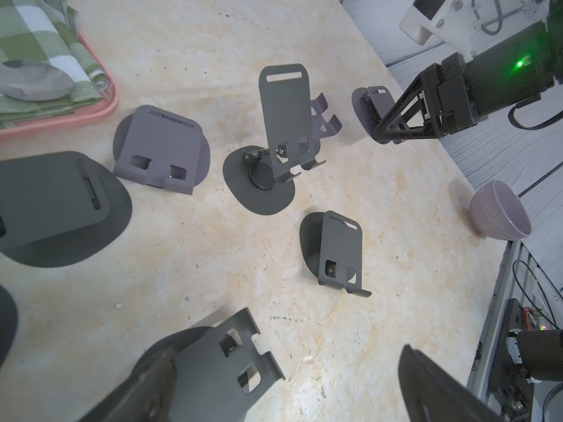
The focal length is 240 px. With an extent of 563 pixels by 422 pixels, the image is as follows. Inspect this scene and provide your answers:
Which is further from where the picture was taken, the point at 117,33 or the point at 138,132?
the point at 117,33

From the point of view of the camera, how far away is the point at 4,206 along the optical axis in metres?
0.14

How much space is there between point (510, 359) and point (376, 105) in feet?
1.27

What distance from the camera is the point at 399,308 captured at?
0.29 meters

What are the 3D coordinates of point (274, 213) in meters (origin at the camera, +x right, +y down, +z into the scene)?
(-0.007, 0.004, 0.259)

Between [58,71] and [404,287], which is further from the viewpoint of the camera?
[404,287]

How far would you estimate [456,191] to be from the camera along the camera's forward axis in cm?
50.5

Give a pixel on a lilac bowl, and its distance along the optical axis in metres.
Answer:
(499,215), 0.414 metres

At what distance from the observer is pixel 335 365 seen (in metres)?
0.22

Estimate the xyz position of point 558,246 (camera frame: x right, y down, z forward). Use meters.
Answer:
(0.609, 0.072, 0.512)

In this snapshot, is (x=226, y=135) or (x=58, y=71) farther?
(x=226, y=135)

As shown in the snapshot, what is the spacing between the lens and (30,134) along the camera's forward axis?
0.595 feet

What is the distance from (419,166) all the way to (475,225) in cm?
15.3

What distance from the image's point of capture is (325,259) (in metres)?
0.24

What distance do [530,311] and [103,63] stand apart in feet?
2.30

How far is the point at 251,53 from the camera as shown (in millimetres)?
360

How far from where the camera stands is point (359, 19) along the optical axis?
617mm

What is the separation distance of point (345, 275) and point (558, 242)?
0.60m

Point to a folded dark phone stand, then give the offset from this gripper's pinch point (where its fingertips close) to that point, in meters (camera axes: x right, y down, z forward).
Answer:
[214, 368], offset (-0.047, 0.047, 0.066)

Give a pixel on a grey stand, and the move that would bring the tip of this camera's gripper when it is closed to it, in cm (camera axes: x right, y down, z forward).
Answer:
[285, 109], offset (0.4, -13.3, 10.7)
